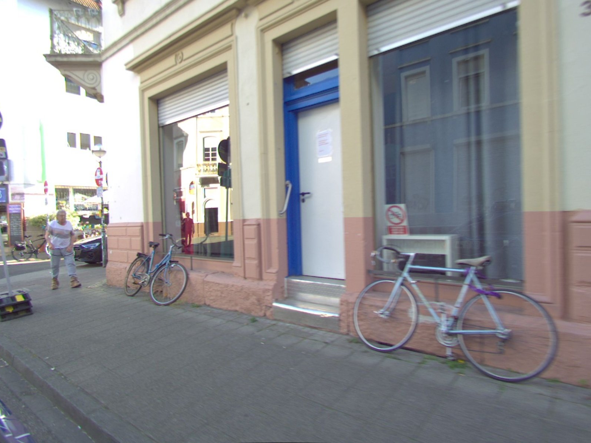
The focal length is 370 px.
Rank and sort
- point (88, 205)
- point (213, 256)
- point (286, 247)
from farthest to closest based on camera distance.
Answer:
point (88, 205), point (213, 256), point (286, 247)

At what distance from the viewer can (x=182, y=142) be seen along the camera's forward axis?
705 cm

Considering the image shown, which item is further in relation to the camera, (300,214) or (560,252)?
(300,214)

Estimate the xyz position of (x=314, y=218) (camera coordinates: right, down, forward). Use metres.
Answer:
(0.24, -0.04, 4.68)

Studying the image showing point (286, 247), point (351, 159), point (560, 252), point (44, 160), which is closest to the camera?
point (560, 252)

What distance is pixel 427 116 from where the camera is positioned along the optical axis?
13.5 ft

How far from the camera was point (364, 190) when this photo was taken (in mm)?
3787

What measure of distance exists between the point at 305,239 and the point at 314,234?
6.5 inches

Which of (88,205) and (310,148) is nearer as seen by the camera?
(310,148)

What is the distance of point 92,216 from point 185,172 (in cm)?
1566

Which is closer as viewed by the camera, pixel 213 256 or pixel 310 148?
pixel 310 148

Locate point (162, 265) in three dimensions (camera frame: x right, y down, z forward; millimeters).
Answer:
(-2302, 735, 6309)

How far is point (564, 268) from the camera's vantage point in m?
2.75

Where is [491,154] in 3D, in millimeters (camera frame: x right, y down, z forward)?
(1890, -631, 3615)

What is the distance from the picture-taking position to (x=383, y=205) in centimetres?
400

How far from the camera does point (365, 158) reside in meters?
3.78

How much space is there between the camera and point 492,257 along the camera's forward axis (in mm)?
3026

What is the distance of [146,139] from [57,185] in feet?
51.6

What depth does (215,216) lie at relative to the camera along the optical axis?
640 cm

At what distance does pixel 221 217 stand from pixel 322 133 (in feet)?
9.94

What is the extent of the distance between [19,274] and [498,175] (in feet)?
41.4

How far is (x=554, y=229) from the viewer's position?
2802mm

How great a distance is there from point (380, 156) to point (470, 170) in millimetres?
880
